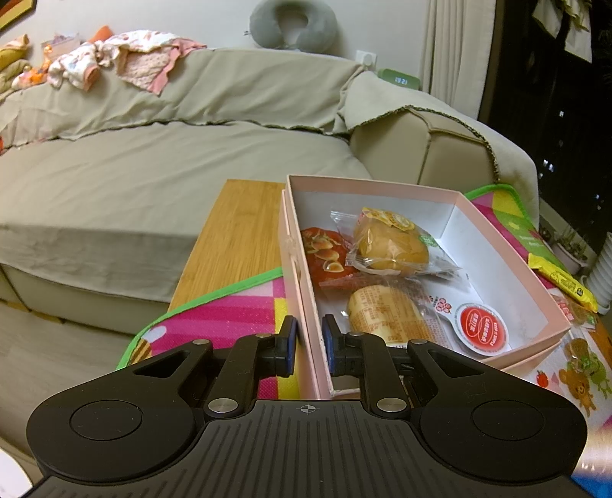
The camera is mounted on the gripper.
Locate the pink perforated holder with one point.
Not in this picture.
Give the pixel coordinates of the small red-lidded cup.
(482, 330)
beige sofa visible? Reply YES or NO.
YES.
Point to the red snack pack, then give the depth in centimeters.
(324, 253), 22 centimetres
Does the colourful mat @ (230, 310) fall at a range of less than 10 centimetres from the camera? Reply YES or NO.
NO.
